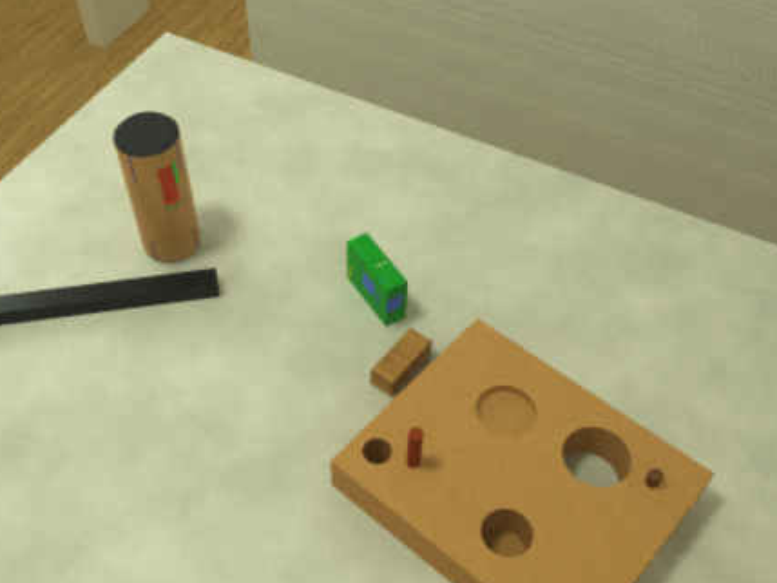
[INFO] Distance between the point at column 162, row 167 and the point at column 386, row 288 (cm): 20.4
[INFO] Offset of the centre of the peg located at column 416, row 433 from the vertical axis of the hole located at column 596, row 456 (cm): 13.1
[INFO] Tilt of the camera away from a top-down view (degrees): 39
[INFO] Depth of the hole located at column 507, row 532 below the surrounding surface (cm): 3.3
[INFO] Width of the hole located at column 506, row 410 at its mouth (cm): 4.5
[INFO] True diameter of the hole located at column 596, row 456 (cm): 4.9
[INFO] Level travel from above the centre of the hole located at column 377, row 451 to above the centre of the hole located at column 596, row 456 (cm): 15.6
